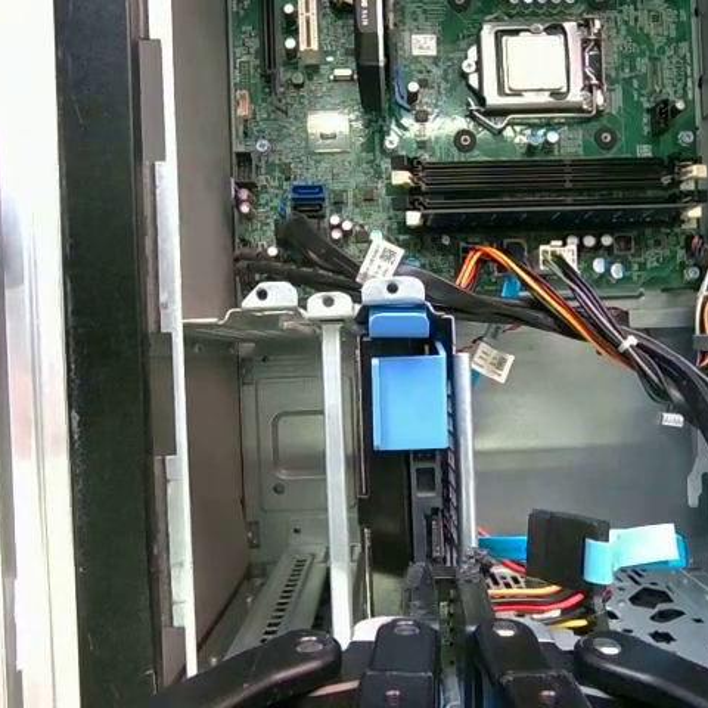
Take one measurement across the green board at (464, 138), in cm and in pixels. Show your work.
Real span ≈ 23.8 cm
Edge pixels: (235, 138), (685, 138)
Span in pixels = 685 - 235 = 450 px
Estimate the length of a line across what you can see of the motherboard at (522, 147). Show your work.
Real span ≈ 24.4 cm
Edge pixels: (235, 147), (696, 147)
Span in pixels = 696 - 235 = 461 px
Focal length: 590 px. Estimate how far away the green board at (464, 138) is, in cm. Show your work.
Depth = focal length · real span / span in pixels = 590 · 23.8 / 450 = 31.2 cm
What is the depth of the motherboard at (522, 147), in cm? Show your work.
Depth = focal length · real span / span in pixels = 590 · 24.4 / 461 = 31.2 cm
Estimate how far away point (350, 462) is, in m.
0.166
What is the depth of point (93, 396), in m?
0.142
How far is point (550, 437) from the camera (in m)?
0.325
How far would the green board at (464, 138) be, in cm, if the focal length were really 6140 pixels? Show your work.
Depth = focal length · real span / span in pixels = 6140 · 23.8 / 450 = 324.7 cm
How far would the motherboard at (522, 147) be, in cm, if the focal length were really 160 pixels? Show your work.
Depth = focal length · real span / span in pixels = 160 · 24.4 / 461 = 8.5 cm
